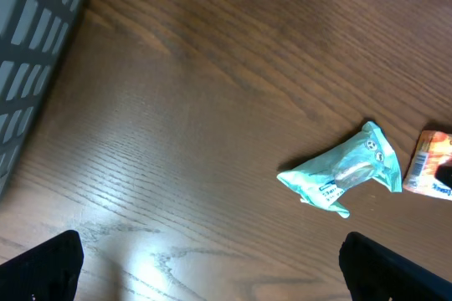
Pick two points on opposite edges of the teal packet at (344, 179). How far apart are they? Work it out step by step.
Actual size ≈ 11.3 cm
Endpoints: (304, 203), (394, 150)
Apparent size = √((394 - 304)² + (203 - 150)²) = 104 px
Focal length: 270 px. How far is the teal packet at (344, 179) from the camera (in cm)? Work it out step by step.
Distance = focal length × actual size / apparent size = 270 × 11.3 / 104 = 29.3 cm
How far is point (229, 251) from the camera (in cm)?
32.7
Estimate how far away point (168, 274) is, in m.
0.323
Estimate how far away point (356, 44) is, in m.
0.296
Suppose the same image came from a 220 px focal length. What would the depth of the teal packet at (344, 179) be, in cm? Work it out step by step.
Distance = focal length × actual size / apparent size = 220 × 11.3 / 104 = 23.9 cm
